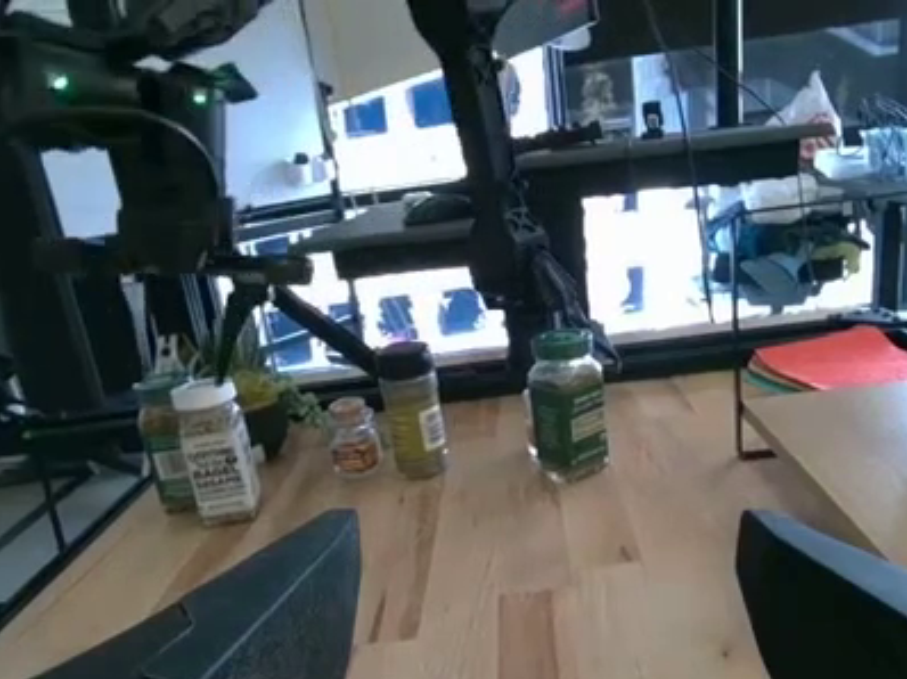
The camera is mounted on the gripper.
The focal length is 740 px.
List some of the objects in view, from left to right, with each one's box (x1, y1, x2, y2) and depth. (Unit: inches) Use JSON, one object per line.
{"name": "small glass jar", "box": [134, 374, 196, 513], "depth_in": 22.6}
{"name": "white-lidded spice jar", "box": [171, 378, 262, 526], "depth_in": 21.6}
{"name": "small glass jar", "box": [328, 396, 383, 478], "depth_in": 24.1}
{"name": "small glass jar", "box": [376, 342, 447, 478], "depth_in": 22.5}

